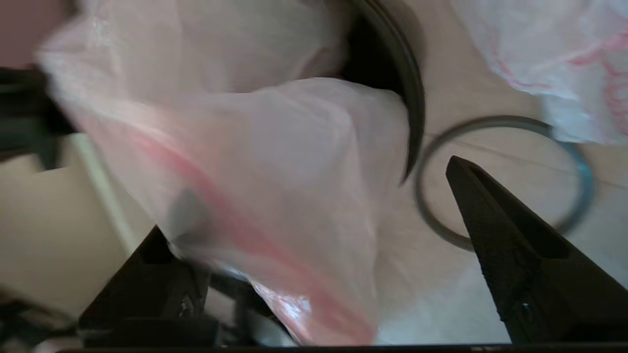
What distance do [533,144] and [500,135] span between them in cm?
4.7

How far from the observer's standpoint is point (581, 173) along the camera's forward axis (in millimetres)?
466

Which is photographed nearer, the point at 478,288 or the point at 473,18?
the point at 473,18

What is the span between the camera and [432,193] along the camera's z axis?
584 millimetres

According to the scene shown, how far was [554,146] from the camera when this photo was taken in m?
0.467

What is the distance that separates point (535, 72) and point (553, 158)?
0.203m

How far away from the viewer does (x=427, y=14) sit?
0.452 metres

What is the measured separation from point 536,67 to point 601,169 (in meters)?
0.236

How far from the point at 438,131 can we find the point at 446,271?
1.014 ft

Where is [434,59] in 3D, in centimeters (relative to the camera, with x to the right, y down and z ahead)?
(18.0, -18.0, 47.6)

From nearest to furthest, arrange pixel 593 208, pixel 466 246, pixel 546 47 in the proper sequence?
1. pixel 546 47
2. pixel 593 208
3. pixel 466 246

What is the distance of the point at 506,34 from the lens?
0.350m

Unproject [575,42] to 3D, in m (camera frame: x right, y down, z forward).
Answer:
(0.263, -0.137, 0.317)

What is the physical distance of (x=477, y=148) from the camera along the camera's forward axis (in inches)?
20.28

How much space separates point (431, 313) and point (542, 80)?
56.8cm

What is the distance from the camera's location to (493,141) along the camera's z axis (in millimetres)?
501

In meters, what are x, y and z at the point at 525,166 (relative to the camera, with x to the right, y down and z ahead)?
(0.333, -0.018, 0.498)

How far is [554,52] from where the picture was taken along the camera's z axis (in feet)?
1.070

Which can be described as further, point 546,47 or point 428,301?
point 428,301

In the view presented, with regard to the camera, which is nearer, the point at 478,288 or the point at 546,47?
the point at 546,47

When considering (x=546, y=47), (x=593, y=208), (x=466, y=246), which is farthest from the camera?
(x=466, y=246)

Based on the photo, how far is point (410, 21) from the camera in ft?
1.523
